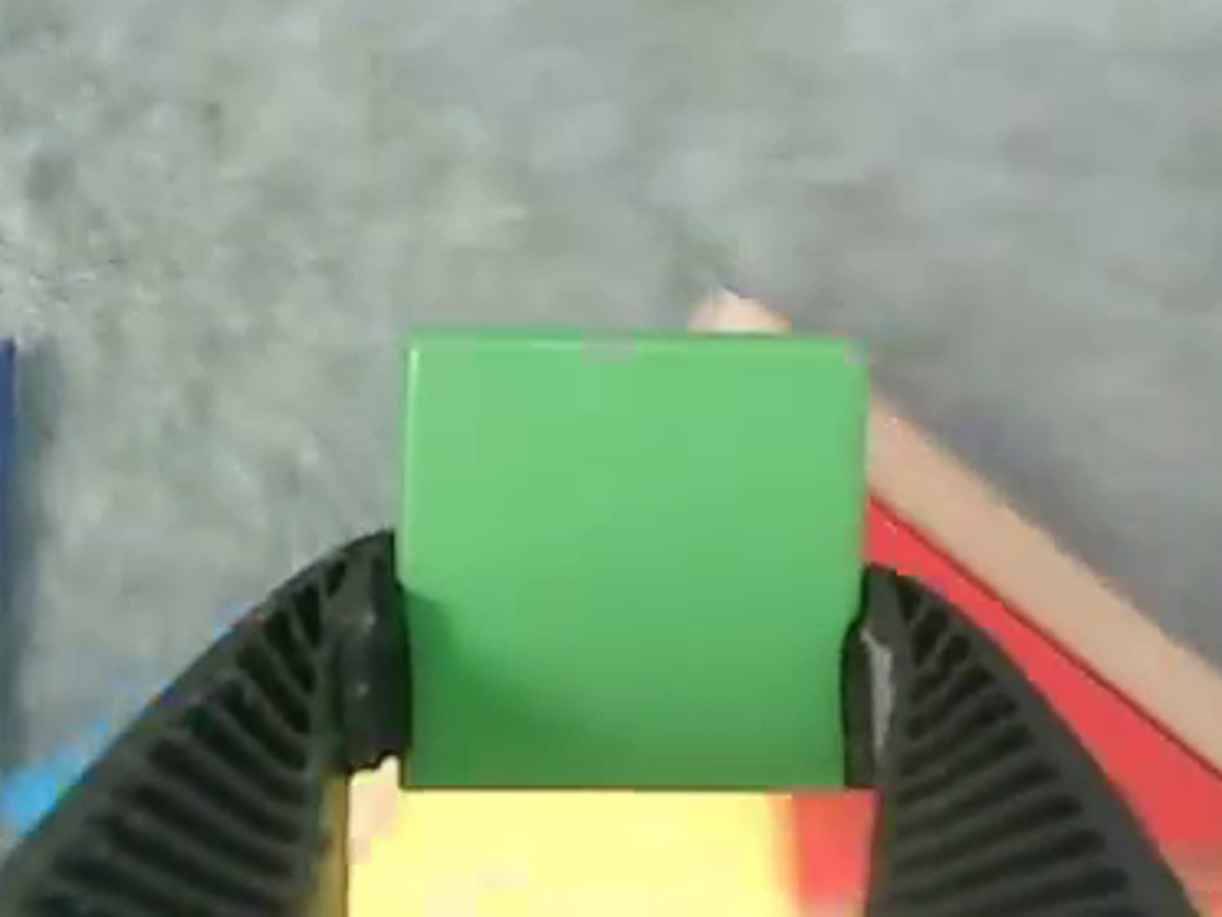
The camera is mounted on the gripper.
For a two-finger grasp, how wide is the green square, in mm? Tell me briefly.
Around 38 mm, I'd say.

